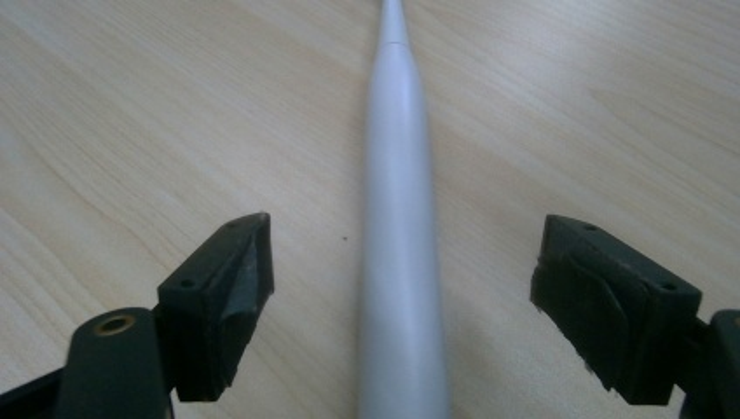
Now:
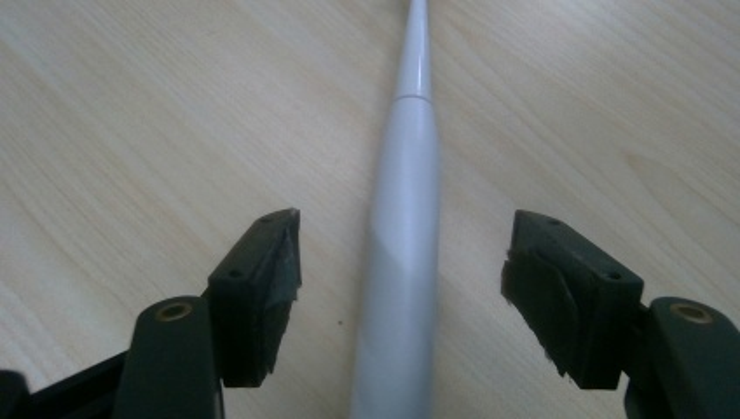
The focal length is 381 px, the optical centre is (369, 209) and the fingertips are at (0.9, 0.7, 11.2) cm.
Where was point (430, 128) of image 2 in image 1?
[411, 67]
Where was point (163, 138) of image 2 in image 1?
[174, 103]
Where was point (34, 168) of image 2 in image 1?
[55, 131]
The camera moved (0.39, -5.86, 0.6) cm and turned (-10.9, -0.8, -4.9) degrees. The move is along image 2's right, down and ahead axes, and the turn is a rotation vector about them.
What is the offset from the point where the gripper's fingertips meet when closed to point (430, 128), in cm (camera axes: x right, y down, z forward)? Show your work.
In image 1: (411, 67)
Lens distortion: small
With the camera's turn undone = (411, 67) rotated by (10.9, 0.8, 4.9) degrees = (437, -18)
Shift in y = -18 - 128 = -146 px
Pixels from centre = -18 - 209 = -227 px
Depth = (focal length * move down - pixels from centre * move ahead) / shift = (381 * (-5.86) - (-227) * 0.6) / (-146) = (-2232.66 - (-136.2)) / (-146) = -2096.46 / (-146) = 14.4 cm
Right of the camera = (x - centre x) * depth / focal length = (430 - 369) * 14.4 / 381 = 2.3 cm
Down from the camera = (y - centre y) * depth / focal length = (128 - 209) * 14.4 / 381 = -3.1 cm
Offset = (right, down, depth) - fingertips = (2.3, -3.1, 14.4) - (0.9, 0.7, 11.2) = (1.4, -3.8, 3.2) cm
Would the fingertips close on that exact spot? no
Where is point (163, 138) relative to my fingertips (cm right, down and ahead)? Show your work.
In image 1: (174, 103)
Lens distortion: small
With the camera's turn undone = (174, 103) rotated by (10.9, 0.8, 4.9) degrees = (179, 3)
Shift in y = 3 - 138 = -135 px
Pixels from centre = 3 - 209 = -206 px
Depth = (focal length * move down - pixels from centre * move ahead) / shift = (381 * (-5.86) - (-206) * 0.6) / (-135) = (-2232.66 - (-123.6)) / (-135) = -2109.06 / (-135) = 15.6 cm
Right of the camera = (x - centre x) * depth / focal length = (163 - 369) * 15.6 / 381 = -8.4 cm
Down from the camera = (y - centre y) * depth / focal length = (138 - 209) * 15.6 / 381 = -2.9 cm
Offset = (right, down, depth) - fingertips = (-8.4, -2.9, 15.6) - (0.9, 0.7, 11.2) = (-9.3, -3.6, 4.4) cm
Would the fingertips close on that exact spot? no
